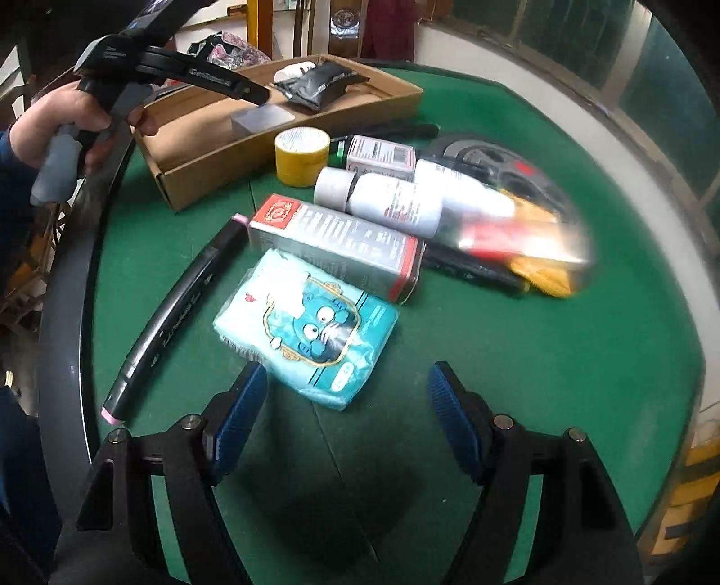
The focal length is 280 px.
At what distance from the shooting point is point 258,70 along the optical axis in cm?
26.5

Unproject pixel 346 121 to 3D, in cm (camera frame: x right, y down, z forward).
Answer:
(0.0, -15.0, 20.5)

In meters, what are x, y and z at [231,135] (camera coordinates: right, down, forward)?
(-0.107, -0.150, 0.211)

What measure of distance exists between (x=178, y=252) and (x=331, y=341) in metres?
0.116

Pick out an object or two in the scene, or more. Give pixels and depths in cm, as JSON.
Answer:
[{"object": "black marker", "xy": [176, 315], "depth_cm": 12.4}, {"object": "white bottle", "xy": [387, 203], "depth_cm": 14.7}, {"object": "yellow tape roll", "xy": [302, 155], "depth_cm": 15.7}, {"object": "red-and-silver box", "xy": [338, 243], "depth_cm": 12.8}, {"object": "tray", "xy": [252, 153], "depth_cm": 17.0}, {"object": "teal tissue pack", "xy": [311, 324], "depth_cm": 11.4}]

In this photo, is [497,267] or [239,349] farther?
[497,267]

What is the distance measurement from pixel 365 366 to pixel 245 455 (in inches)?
2.67

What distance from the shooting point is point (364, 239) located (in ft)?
0.427

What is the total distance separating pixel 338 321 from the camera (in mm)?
116

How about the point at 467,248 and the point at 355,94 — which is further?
the point at 355,94

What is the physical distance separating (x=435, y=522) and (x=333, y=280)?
0.418ft

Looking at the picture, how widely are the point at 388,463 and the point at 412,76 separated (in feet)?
1.812

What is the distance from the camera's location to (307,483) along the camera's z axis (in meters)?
0.100

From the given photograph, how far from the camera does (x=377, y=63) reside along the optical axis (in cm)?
38.5

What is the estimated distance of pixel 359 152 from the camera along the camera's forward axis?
160 millimetres

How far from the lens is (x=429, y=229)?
14.8 centimetres

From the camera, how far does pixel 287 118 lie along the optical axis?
19.1cm

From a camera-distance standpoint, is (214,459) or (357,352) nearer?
(214,459)
